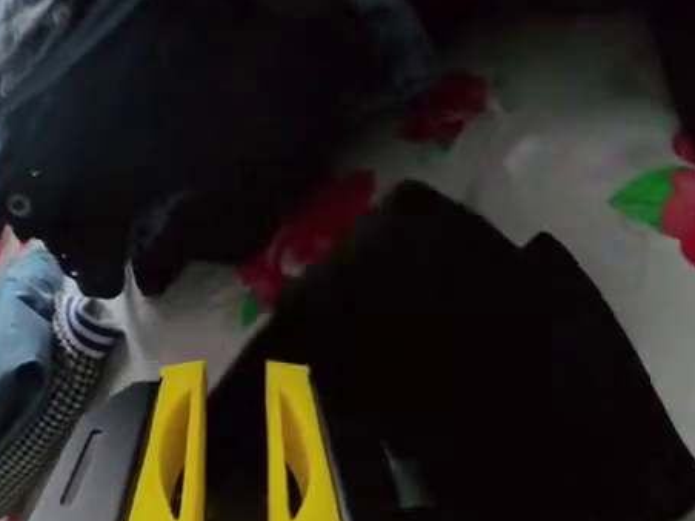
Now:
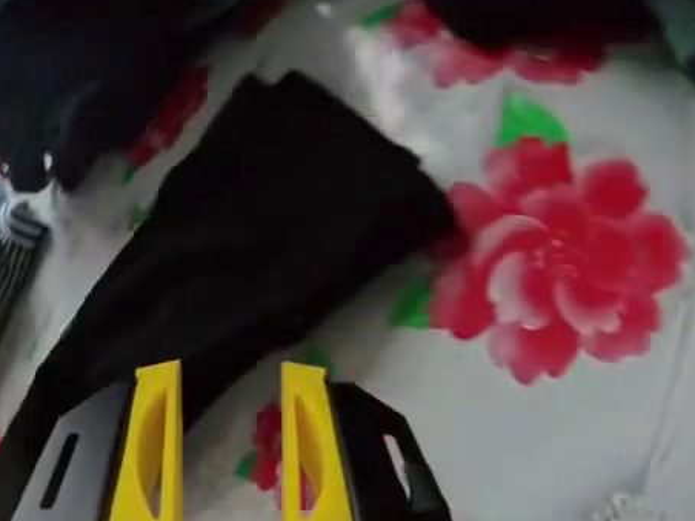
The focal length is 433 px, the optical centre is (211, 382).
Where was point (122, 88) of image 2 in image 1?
[248, 187]
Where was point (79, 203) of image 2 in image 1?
[164, 312]
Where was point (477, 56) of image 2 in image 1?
out of view
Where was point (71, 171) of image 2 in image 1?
[157, 272]
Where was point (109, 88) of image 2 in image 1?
[231, 186]
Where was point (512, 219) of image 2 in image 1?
out of view
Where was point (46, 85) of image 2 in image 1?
[143, 174]
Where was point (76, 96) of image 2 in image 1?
[182, 191]
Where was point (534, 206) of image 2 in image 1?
out of view
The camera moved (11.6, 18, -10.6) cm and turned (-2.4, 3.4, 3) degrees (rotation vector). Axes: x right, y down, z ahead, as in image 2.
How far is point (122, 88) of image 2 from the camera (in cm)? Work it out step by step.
Match in image 1: (248, 187)
Lens distortion: too large to triangulate
Estimated depth ~ 47.6 cm
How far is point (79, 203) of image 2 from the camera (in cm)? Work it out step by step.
Match in image 1: (164, 312)
Lens distortion: too large to triangulate
Estimated depth ~ 61.6 cm
